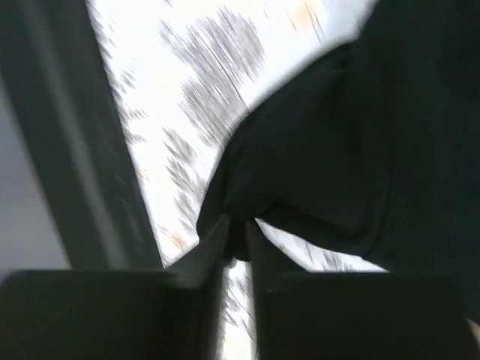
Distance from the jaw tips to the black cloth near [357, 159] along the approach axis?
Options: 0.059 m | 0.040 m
0.040 m
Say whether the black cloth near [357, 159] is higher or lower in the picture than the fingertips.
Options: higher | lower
higher
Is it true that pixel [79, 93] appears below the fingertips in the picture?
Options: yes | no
no
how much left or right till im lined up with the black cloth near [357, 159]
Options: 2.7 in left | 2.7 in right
2.7 in right
